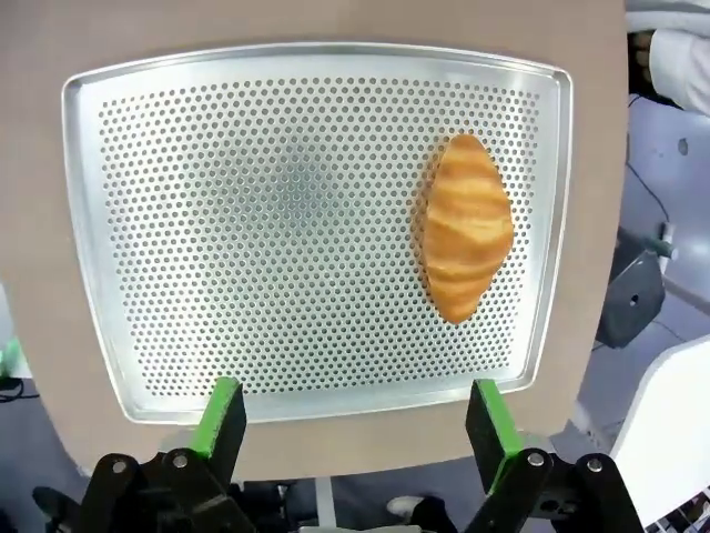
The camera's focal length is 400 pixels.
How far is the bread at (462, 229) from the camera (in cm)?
29.7
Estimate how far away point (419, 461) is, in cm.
40.8
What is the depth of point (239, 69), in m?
0.251
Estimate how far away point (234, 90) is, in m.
0.257
